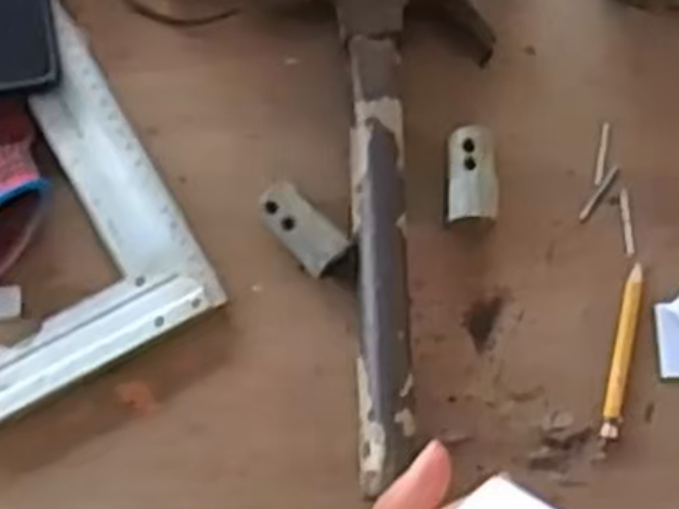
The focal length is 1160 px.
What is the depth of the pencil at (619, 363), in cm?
59.1
